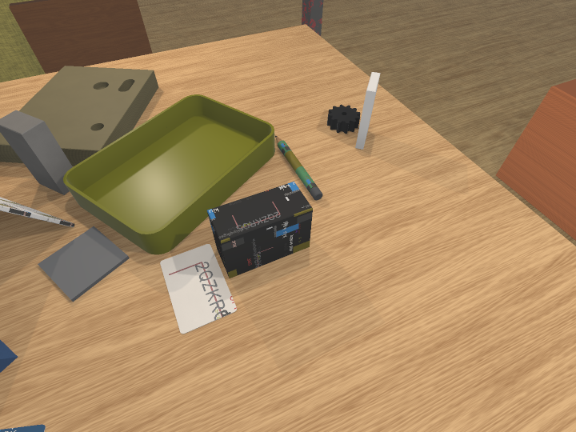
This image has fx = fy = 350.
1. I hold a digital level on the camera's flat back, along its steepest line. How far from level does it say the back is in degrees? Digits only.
40
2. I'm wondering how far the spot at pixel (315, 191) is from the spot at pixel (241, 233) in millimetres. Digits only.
136
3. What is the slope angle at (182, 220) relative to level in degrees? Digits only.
90
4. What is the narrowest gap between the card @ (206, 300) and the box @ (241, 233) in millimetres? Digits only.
4
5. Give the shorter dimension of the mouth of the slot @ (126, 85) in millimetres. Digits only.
17
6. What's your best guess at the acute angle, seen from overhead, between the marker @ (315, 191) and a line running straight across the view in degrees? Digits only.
65
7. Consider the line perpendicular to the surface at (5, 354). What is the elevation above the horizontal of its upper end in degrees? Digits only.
29
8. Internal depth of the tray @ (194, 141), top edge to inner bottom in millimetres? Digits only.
32
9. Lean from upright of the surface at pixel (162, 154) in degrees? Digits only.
90
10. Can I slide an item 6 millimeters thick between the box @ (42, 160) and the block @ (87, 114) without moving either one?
yes
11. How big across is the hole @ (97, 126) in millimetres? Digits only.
17
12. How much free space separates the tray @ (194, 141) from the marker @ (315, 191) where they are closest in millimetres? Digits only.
4
